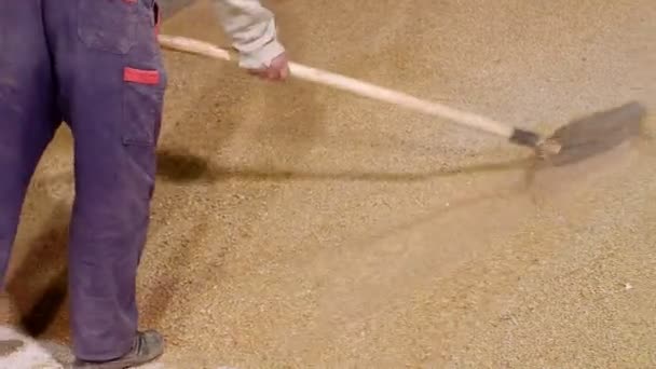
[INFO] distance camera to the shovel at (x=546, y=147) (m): 4.3
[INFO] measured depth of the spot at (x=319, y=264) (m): 4.1
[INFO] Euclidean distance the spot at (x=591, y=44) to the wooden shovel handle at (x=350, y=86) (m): 1.3
